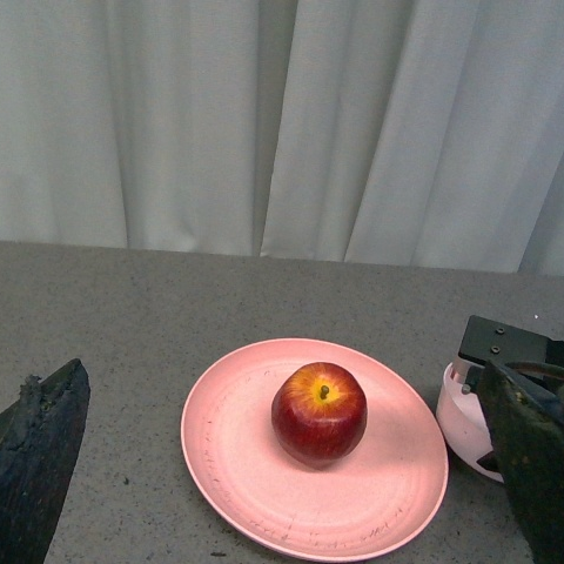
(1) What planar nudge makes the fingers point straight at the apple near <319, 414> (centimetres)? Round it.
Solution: 6 to the right; 20 down
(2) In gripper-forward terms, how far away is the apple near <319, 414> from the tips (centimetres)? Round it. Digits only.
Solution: 19
